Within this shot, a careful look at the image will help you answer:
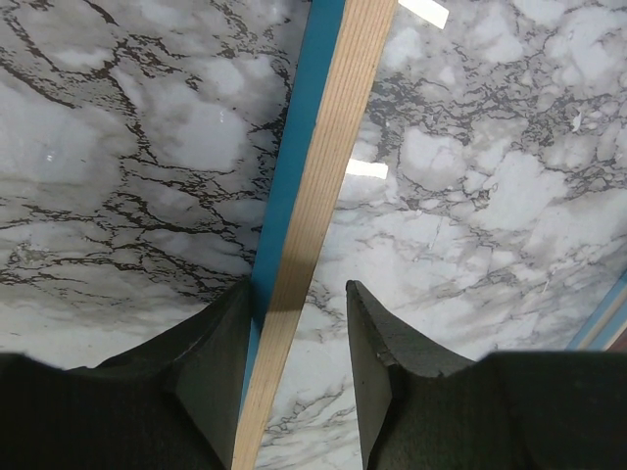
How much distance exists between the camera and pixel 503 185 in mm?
184

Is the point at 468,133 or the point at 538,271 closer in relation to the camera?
the point at 468,133

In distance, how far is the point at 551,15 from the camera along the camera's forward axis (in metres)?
0.142

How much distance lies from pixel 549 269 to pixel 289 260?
0.667 feet

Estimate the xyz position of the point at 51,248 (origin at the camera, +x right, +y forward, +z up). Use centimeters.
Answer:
(-7.8, 11.2, -0.3)

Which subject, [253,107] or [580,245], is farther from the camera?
[580,245]

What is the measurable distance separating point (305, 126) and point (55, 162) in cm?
6.8

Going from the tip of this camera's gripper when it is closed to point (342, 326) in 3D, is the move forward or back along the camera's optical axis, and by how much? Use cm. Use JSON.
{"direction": "forward", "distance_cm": 4.1}

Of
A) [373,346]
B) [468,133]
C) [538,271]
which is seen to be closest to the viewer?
[373,346]

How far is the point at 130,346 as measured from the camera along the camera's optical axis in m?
0.143

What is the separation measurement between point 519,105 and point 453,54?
47mm

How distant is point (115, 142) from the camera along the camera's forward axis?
0.105 m

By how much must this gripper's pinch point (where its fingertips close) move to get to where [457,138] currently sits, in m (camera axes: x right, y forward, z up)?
(0.064, 0.006, 0.060)

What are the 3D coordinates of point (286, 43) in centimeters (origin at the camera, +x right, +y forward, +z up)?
(-0.9, 10.9, 5.6)

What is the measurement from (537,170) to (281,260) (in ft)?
0.467

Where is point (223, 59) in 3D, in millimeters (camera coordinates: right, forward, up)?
(-25, 105, 50)

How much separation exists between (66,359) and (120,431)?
0.101 m

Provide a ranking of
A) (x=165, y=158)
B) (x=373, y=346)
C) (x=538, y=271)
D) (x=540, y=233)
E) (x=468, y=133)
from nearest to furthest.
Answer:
(x=373, y=346) < (x=165, y=158) < (x=468, y=133) < (x=540, y=233) < (x=538, y=271)

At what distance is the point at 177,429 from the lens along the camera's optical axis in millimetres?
70

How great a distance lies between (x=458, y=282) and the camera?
0.213 meters

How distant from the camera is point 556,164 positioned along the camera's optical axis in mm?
193

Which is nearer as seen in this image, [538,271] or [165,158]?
[165,158]

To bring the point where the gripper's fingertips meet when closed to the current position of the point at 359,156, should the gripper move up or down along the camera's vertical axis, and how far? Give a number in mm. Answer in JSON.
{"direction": "up", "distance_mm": 49}

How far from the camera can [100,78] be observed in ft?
0.313

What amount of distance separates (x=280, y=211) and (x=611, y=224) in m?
0.245

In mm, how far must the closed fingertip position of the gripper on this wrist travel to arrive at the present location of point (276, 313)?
16

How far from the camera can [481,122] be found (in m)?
0.157
